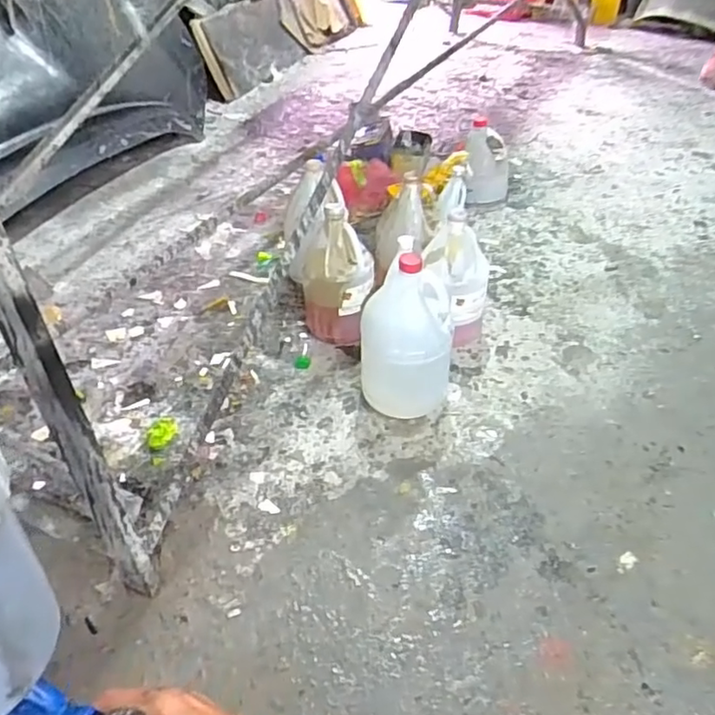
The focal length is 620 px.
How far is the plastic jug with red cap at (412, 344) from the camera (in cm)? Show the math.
Edge pixels: (407, 249), (407, 419)
Actual span: about 31.5 cm
Apparent span = 419 - 249 = 170 px
Depth = focal length * actual span / apparent span = 620 * 31.5 / 170 = 114.9 cm
